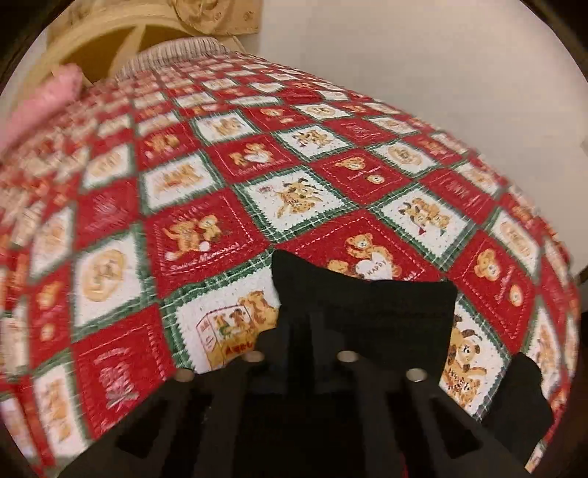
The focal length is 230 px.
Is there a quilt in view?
Yes
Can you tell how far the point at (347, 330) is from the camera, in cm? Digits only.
12.5
